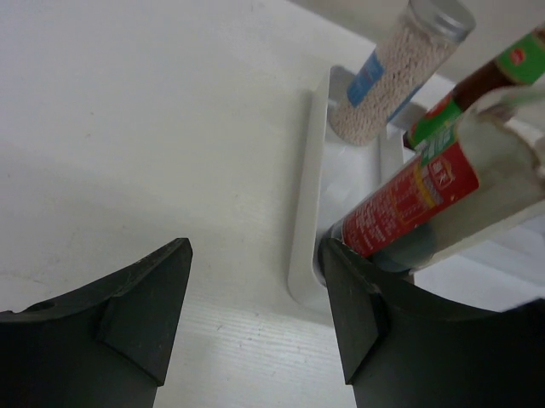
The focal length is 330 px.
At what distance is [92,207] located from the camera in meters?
0.24

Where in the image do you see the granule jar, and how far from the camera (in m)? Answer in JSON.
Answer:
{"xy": [395, 76], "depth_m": 0.302}

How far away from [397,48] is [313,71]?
0.496 ft

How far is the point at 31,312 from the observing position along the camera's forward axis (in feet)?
0.23

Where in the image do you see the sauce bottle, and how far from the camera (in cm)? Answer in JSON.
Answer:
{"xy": [490, 80], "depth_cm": 30.7}

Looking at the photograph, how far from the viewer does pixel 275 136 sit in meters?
0.34

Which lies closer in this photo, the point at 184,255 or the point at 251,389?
the point at 184,255

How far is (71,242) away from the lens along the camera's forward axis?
224 millimetres

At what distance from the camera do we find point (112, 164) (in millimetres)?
263

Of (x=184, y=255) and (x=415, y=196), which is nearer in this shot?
(x=184, y=255)

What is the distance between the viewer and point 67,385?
64 mm

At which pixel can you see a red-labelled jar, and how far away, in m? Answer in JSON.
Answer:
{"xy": [417, 199], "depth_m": 0.183}

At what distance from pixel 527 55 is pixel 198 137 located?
298mm

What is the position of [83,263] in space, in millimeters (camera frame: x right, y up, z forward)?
(-122, -37, 220)

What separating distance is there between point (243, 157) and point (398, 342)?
26.5cm

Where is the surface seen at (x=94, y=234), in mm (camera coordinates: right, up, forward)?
(-120, -18, 232)

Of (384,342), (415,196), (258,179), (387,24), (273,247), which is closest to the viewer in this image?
(384,342)

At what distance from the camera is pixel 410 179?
18.9 centimetres

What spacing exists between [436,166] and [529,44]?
216mm

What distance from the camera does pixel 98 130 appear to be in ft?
0.90
